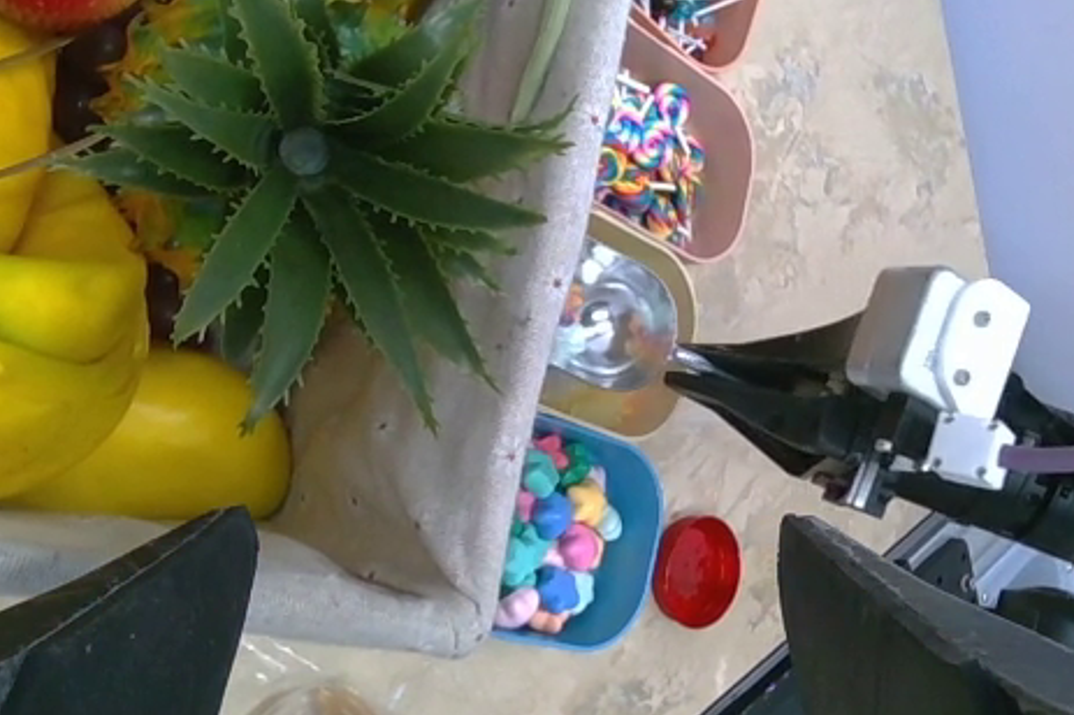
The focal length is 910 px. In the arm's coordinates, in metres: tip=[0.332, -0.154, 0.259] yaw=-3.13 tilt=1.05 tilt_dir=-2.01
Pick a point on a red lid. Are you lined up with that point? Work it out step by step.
Red lid: pixel (699, 567)
Going straight down, the gripper lands at: (186, 476)
Offset right in the picture ≈ 0.312 m
Offset up in the picture ≈ -0.065 m
Picture right, in the arm's axes = (cos(yaw), sin(yaw)) = (cos(-3.13), sin(-3.13)) = (-1.000, -0.012)
Picture up, in the arm's axes = (-sin(yaw), cos(yaw)) = (0.012, -1.000)
Move = offset right × picture right + offset up × picture up = 0.312 × (-1.000, -0.012) + (-0.065) × (0.012, -1.000) = (-0.313, 0.061) m
New position = tip + move = (0.332, -0.154) + (-0.313, 0.061) = (0.019, -0.093) m
Distance to move = √((-0.313)² + 0.061²) = 0.319 m
Lined up (within 0.02 m)? 0.319 ≥ 0.02, so no
